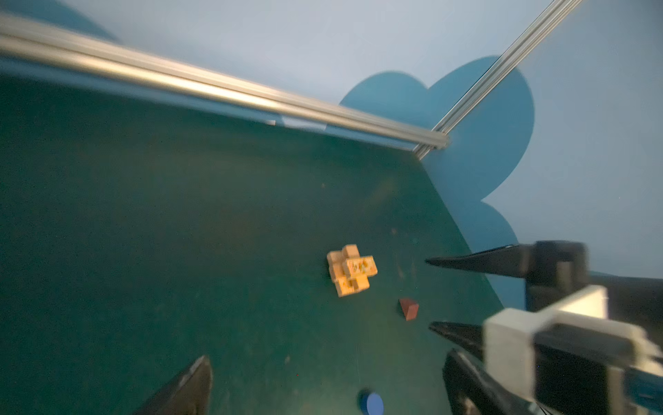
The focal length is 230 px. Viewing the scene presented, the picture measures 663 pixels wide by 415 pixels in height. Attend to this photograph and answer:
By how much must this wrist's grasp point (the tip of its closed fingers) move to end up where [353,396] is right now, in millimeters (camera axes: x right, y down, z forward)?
(41, 181, 253)

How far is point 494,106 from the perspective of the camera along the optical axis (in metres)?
0.665

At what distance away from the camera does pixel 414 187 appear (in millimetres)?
715

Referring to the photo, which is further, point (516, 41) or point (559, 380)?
point (516, 41)

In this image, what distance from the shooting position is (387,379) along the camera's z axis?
386 millimetres

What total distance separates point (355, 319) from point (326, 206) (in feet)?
0.714

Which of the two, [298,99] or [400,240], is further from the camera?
[400,240]

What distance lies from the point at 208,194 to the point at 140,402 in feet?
0.858

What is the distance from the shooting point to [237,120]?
1.599 ft

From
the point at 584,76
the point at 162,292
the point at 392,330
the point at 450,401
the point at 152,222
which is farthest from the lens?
the point at 584,76

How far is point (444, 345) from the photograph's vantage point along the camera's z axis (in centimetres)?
48.0

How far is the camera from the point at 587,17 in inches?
19.99

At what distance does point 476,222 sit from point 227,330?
0.745 meters

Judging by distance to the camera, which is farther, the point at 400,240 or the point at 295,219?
the point at 400,240

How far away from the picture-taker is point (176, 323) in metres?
0.285

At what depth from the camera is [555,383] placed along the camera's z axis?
93 millimetres

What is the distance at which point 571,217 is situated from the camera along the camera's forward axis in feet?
1.807

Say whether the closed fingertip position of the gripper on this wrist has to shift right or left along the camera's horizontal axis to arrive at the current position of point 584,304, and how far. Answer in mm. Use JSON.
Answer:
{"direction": "right", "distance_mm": 143}

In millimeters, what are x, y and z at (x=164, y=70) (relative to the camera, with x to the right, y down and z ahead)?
(-247, -226, 354)

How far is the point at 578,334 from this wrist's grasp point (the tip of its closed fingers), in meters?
0.113

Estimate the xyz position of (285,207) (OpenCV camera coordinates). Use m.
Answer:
(-0.079, -0.039, 0.444)

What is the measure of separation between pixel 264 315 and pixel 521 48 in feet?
2.736

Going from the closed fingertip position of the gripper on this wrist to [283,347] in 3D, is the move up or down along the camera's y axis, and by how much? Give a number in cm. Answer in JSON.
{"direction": "down", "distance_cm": 10.4}

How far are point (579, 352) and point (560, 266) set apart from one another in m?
0.085

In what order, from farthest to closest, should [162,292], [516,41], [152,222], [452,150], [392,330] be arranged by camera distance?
1. [452,150]
2. [516,41]
3. [392,330]
4. [152,222]
5. [162,292]

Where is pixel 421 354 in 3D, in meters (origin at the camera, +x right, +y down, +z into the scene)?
(0.180, 0.220, 0.441)

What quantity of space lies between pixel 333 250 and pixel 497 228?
0.538 metres
